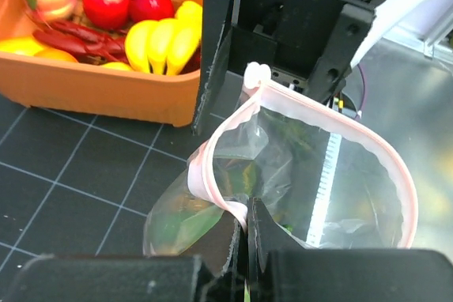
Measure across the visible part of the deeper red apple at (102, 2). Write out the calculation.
Real span ≈ 7.5 cm
Endpoints: (82, 0), (128, 6)
Span in the image = √((128 − 82)² + (6 − 0)²) = 46 px
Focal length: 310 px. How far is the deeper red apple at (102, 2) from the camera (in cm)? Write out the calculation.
Depth = focal length × real span ÷ span in the image = 310 × 7.5 ÷ 46 = 50.5 cm
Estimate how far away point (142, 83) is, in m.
0.400
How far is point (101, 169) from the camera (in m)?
0.498
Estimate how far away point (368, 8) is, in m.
0.202
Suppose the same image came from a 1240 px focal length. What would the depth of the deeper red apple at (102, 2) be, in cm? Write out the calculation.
Depth = focal length × real span ÷ span in the image = 1240 × 7.5 ÷ 46 = 202.2 cm
